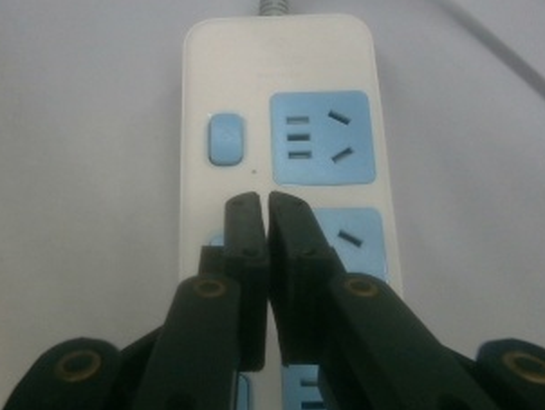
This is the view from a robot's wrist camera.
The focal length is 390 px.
Question: The blue switch near (228, 123) — depth?
a) 0.19 m
b) 0.14 m
Answer: b)

Question: To pick up the blue switch near (228, 123), how wide is it across?
Answer: 0.01 m.

Question: What's the depth of the power strip near (284, 134) in this frame?
a) 0.14 m
b) 0.06 m
c) 0.03 m
Answer: a)

Question: What's the physical length of the blue switch near (228, 123)?
a) 0.03 m
b) 0.02 m
Answer: b)

